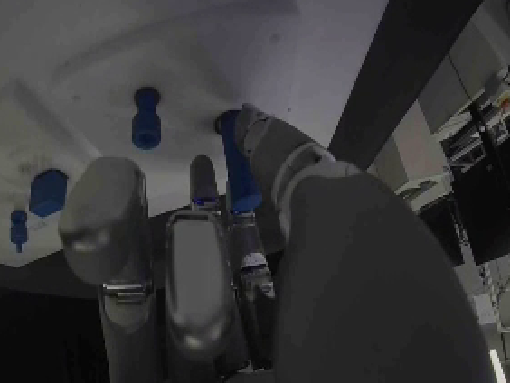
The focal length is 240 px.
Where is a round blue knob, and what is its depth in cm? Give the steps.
Location: (145, 125)
Edges: (146, 89), (146, 149)
Span in pixels = 149 − 89 = 60 px
Physical span ≈ 2.2 cm
Distance from the camera = focal length × physical span / span in pixels = 240 × 2.2 / 60 = 8.8 cm
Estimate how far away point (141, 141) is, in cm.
9.3
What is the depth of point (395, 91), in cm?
17.8
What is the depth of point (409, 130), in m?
1.42
